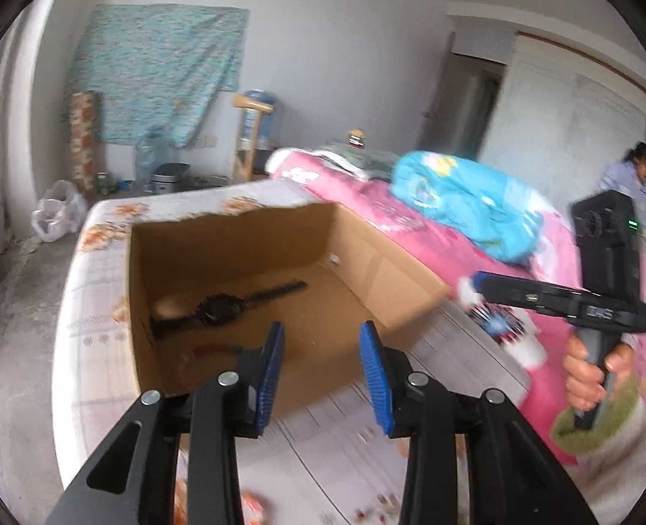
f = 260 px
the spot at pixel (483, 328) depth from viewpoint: 14.8 inches.
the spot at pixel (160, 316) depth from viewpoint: 10.7 inches.
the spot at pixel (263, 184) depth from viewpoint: 27.5 inches.
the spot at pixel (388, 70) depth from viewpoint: 77.5 inches.
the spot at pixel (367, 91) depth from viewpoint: 80.1 inches.
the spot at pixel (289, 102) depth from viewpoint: 71.5 inches.
